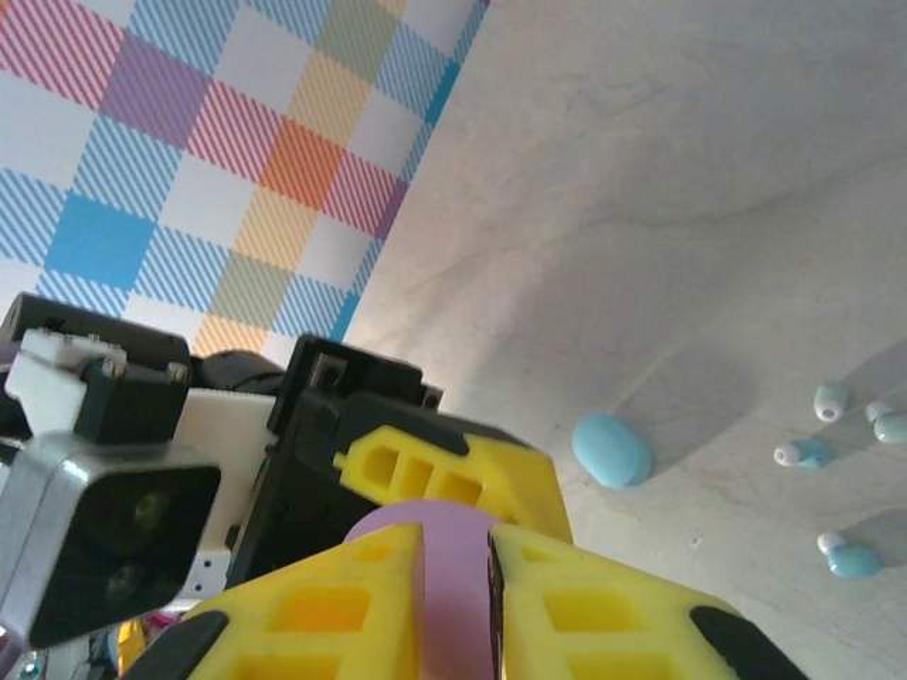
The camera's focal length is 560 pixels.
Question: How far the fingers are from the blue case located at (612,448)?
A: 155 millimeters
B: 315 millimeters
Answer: B

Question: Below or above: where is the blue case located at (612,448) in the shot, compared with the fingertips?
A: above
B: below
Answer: A

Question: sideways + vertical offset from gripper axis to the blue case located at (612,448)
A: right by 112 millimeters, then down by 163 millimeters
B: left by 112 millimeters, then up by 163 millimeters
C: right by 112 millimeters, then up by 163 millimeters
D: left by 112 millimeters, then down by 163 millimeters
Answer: A

